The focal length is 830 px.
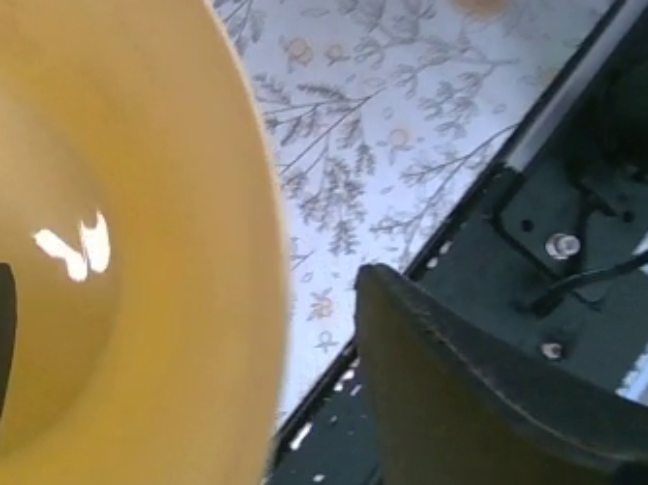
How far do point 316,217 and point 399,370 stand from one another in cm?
30.1

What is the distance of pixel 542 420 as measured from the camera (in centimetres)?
8.3

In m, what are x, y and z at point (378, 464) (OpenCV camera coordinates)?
(0.024, 0.107, 0.424)

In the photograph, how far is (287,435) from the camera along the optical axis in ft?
1.362

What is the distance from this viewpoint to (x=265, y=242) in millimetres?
179

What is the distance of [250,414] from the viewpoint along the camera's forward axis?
7.09 inches

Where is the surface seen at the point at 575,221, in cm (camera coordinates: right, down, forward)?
(12.6, -1.2, 45.0)

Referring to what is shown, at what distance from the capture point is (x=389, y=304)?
128mm

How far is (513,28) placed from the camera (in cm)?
45.6

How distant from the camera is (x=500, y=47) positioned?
0.453 metres

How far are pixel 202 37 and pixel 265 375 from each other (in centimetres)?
7.3

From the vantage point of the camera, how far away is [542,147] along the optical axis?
450 millimetres

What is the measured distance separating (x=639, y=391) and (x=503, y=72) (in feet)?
0.587

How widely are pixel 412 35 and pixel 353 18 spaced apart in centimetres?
3.3

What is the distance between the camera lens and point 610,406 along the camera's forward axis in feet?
0.291

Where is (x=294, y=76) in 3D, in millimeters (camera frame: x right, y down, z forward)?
(-16, -85, 422)
